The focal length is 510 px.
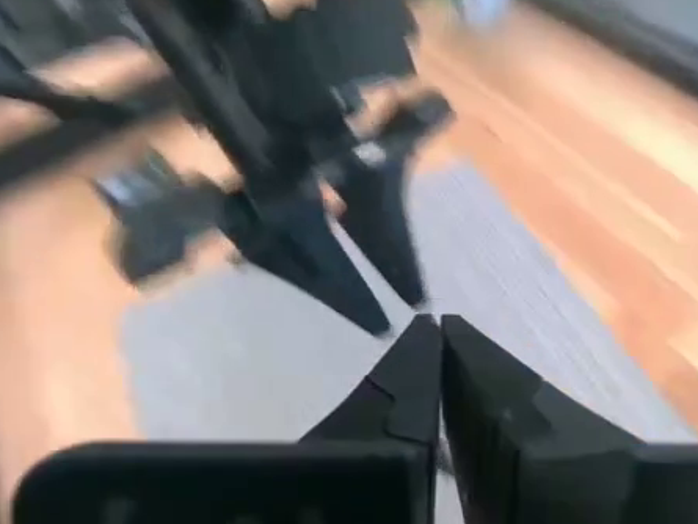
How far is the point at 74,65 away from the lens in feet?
2.420

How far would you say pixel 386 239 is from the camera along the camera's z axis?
0.260 m

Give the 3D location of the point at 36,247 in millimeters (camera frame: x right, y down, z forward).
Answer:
(-322, -16, 555)

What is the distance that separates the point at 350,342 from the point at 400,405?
1.177ft

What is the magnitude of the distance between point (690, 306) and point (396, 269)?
0.276 meters

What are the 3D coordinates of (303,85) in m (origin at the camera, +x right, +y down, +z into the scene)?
(-0.019, -0.075, 0.215)

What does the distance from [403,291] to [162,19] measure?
0.162 m

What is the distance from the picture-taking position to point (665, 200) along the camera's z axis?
0.437 m

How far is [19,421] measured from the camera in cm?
44.2

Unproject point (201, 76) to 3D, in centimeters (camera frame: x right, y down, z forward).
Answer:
(-6.0, -7.6, 21.2)

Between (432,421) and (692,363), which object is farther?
(692,363)

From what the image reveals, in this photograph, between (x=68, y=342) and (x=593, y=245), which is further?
(x=68, y=342)

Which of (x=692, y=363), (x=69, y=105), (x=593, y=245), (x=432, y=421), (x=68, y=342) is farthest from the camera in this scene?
(x=69, y=105)

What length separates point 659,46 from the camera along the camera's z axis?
0.532 meters

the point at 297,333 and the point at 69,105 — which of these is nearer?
the point at 297,333

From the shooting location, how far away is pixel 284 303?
0.455 meters

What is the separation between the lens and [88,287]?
20.04 inches

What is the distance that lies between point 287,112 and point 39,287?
415 millimetres

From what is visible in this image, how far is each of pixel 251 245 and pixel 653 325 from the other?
322 mm

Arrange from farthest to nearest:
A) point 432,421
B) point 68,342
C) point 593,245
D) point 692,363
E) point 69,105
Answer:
point 69,105 → point 68,342 → point 593,245 → point 692,363 → point 432,421

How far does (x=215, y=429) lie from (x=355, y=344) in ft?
0.411

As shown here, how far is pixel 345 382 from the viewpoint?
40.1 centimetres

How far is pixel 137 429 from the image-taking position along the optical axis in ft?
1.363
